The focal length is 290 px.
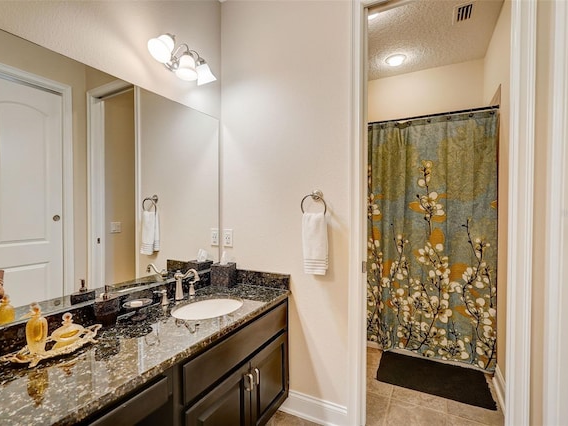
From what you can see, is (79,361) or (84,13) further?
(84,13)

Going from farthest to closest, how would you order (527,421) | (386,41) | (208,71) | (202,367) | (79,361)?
(386,41), (208,71), (527,421), (202,367), (79,361)

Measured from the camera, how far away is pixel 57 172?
1136mm

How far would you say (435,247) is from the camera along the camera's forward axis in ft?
8.18

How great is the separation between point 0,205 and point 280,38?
1.62m

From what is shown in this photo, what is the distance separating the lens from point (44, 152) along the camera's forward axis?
1.09 meters

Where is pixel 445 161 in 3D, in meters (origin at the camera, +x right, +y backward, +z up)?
(1.34, -2.44, 0.43)

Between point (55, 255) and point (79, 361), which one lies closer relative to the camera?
point (79, 361)

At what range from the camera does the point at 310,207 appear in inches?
66.7

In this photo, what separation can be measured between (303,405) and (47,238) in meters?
1.60

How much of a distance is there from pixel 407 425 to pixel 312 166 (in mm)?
1624

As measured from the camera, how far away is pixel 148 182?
1.58 m

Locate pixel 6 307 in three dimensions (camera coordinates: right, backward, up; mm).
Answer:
(-940, -951, -320)

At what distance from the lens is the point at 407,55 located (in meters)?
2.64

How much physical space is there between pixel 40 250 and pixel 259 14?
5.81 feet

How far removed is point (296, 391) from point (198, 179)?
1448 mm

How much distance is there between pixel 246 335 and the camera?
134cm

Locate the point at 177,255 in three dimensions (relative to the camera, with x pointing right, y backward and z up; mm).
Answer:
(-655, -1753, -260)

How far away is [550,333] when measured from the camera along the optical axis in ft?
3.91

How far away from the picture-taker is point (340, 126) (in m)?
1.61

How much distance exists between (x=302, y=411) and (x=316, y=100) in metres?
1.84

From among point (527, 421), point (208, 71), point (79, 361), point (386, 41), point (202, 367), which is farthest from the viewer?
point (386, 41)

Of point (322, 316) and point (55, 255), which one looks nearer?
point (55, 255)
